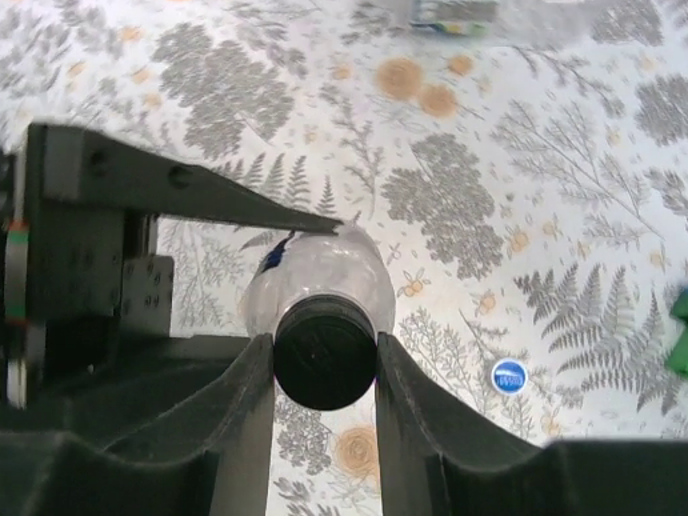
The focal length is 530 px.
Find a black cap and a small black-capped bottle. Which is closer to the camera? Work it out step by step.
Black cap: pixel (324, 352), depth ≈ 14.1 cm
Small black-capped bottle: pixel (322, 292), depth ≈ 16.2 cm
Comparison: 14.1 < 16.2
Closer to the camera: black cap
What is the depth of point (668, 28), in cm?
44.7
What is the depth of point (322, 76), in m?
0.478
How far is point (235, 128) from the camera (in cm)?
48.2
